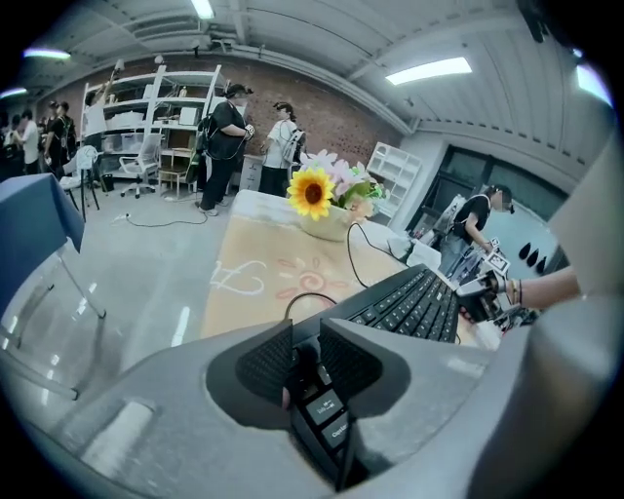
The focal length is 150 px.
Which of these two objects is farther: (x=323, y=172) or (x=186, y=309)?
(x=186, y=309)

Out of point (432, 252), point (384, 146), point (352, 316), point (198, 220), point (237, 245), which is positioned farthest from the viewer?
point (384, 146)

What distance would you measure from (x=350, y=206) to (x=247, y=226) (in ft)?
0.701

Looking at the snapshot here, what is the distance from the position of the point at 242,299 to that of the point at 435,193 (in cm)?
365.7

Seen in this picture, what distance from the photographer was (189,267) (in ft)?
3.082

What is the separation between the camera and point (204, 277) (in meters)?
0.934

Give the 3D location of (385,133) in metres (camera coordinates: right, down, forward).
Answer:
(1.741, -2.519, 2.623)

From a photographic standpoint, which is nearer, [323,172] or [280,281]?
[280,281]

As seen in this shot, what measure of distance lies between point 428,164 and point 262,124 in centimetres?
322.6

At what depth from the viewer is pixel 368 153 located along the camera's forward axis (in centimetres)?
285.1

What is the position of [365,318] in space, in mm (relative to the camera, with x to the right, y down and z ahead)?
(54, 70, 127)

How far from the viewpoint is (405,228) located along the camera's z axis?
9.355 ft

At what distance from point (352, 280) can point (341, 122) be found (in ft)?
10.930

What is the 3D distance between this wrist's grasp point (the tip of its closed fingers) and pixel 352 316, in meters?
0.039

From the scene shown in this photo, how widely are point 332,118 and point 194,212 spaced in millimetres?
2883

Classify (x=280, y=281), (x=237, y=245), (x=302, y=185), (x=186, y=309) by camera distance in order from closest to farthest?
(x=280, y=281)
(x=237, y=245)
(x=302, y=185)
(x=186, y=309)

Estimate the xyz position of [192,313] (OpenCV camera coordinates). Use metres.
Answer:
(-0.693, 0.414, 0.702)

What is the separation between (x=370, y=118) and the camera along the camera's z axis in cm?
239.9

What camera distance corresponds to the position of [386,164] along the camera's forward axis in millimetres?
2609

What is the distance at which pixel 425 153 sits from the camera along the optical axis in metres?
2.235

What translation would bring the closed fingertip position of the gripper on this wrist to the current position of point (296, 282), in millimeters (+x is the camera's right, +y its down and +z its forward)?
(-23, -3, 83)

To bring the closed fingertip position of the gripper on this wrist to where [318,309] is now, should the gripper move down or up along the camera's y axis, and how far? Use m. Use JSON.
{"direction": "down", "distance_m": 0.024}

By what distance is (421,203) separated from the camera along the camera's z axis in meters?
2.573

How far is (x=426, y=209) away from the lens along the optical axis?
249.2cm

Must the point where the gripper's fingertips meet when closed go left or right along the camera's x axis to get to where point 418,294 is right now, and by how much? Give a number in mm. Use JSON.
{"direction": "right", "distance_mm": 139}

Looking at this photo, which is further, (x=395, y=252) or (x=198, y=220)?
(x=198, y=220)

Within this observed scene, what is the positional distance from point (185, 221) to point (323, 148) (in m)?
2.671
